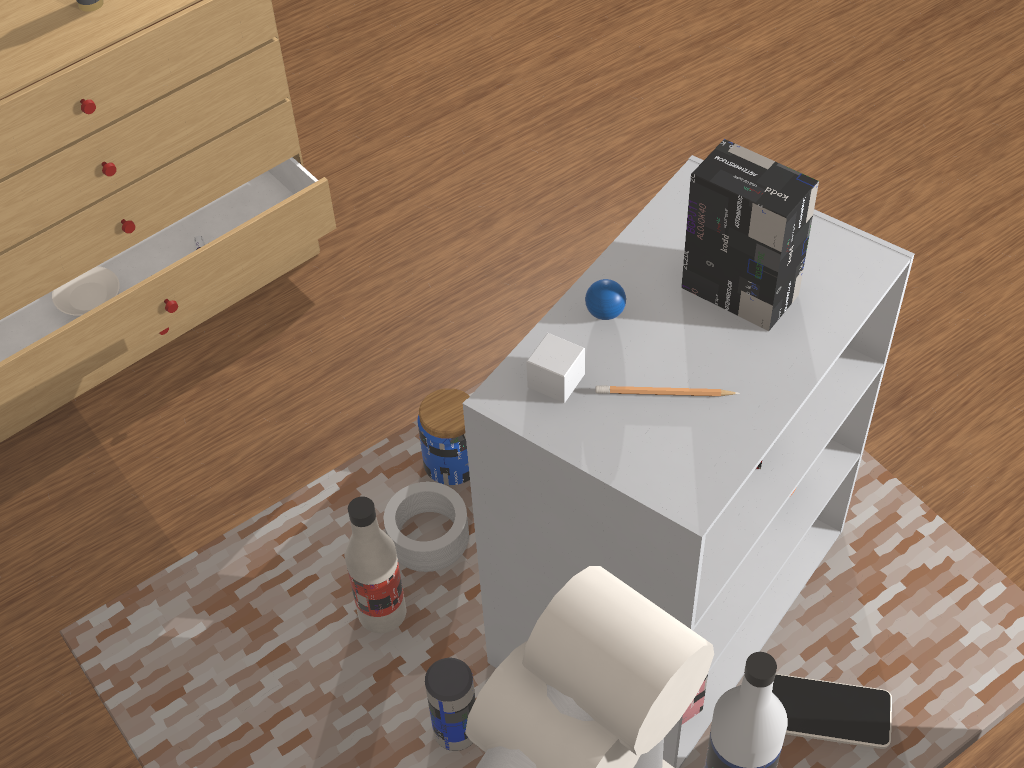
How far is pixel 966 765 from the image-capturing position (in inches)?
101.91

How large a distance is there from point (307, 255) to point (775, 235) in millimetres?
2195

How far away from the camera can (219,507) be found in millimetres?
2985

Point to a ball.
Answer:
(605, 299)

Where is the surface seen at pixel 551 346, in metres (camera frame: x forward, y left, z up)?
(1.363, -0.037, 0.035)

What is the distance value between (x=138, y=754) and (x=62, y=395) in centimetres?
157.2

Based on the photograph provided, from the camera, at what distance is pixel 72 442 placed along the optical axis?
3.102 meters

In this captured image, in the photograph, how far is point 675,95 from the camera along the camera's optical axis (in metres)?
3.729

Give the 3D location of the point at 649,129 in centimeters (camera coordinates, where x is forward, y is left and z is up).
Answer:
(365.2, -34.2, 63.2)

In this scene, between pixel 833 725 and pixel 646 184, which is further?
pixel 646 184

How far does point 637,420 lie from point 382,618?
1.832ft

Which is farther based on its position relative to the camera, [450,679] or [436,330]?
[436,330]

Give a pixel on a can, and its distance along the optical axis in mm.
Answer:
(450, 701), 1600 mm

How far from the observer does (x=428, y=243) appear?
3432 millimetres

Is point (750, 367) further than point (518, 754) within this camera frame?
Yes

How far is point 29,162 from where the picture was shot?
2.714 meters

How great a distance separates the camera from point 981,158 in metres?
3.548

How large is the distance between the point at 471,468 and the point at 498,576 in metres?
0.183

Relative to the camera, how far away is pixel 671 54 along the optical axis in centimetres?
383.0
